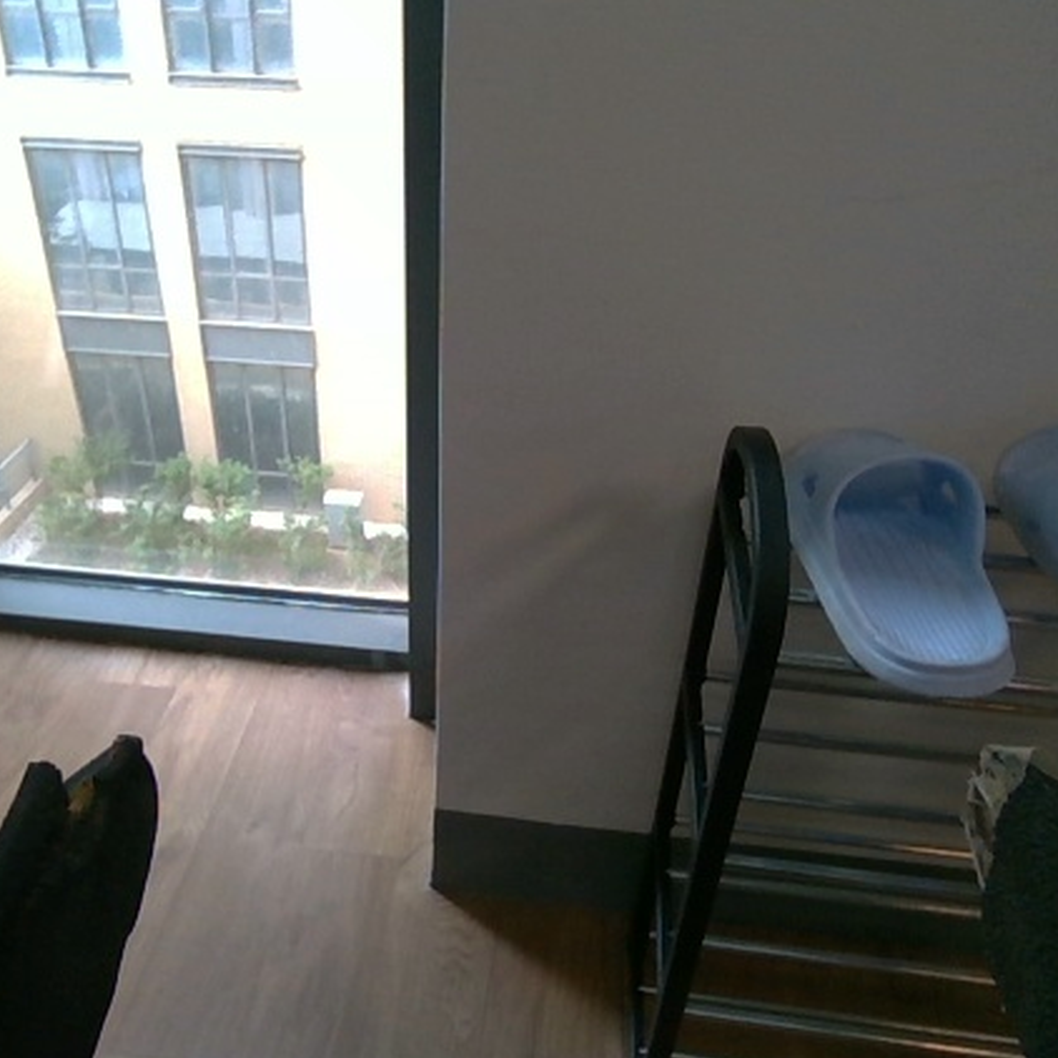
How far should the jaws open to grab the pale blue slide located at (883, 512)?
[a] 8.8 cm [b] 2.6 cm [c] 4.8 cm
[a] 8.8 cm
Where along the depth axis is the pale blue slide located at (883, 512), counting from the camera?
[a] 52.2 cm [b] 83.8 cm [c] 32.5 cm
[a] 52.2 cm
